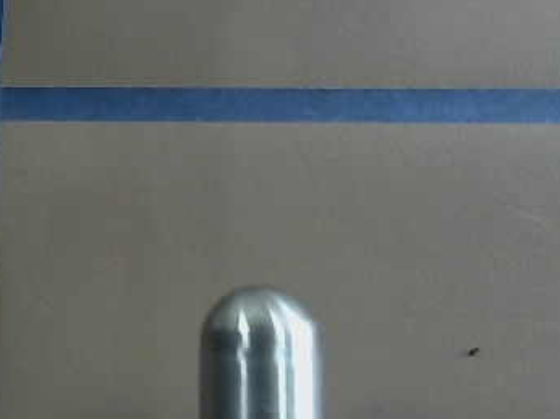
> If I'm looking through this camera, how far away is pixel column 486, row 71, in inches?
Roughly 8.4 in.
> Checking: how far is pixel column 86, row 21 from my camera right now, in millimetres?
It's 209 mm away.
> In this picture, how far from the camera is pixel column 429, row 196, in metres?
0.210 m.
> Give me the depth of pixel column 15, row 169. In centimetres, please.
20.4 cm.
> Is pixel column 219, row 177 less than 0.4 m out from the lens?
yes
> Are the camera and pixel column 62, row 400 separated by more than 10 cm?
yes
